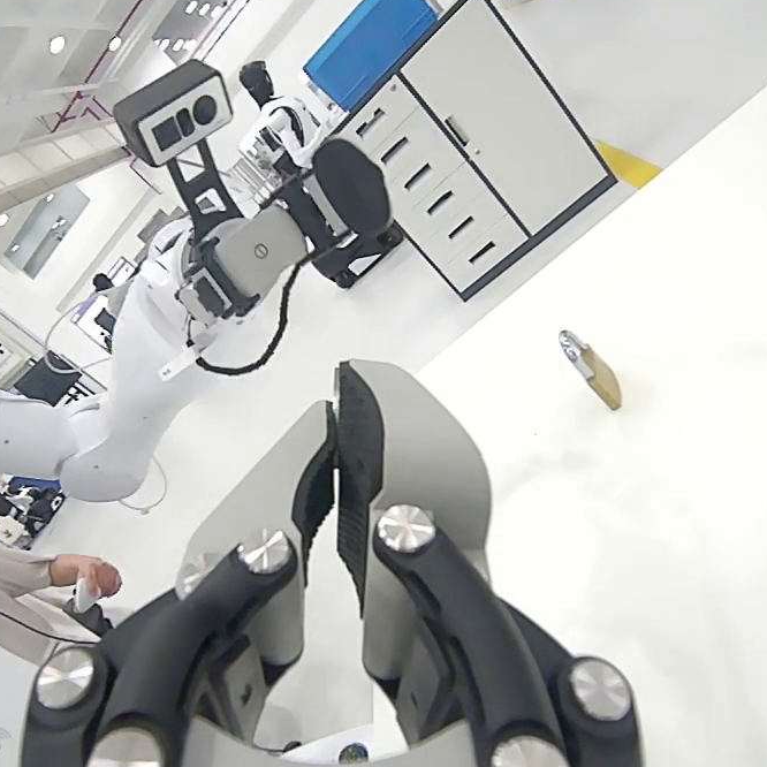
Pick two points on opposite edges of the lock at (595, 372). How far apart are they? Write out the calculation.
Real size ≈ 6.6 cm
Edges: (561, 332), (621, 402)
Size in the image = √((621 - 561)² + (402 - 332)²) = 92 px
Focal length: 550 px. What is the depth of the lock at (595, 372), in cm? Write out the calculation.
Depth = focal length · real size / size in the image = 550 · 6.6 / 92 = 39.5 cm
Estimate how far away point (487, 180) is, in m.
2.202
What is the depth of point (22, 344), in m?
5.278
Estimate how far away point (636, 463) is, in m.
0.351
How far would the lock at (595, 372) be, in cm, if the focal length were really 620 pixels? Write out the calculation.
Depth = focal length · real size / size in the image = 620 · 6.6 / 92 = 44.5 cm
